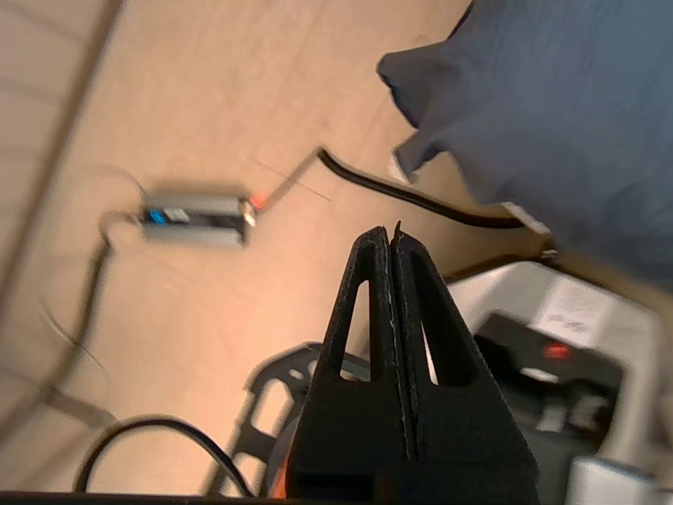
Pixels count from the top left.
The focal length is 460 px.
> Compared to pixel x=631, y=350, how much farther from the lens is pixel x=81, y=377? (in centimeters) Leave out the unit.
36.4
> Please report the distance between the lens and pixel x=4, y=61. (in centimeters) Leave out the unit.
85.5
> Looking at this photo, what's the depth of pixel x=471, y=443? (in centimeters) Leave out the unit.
7.4
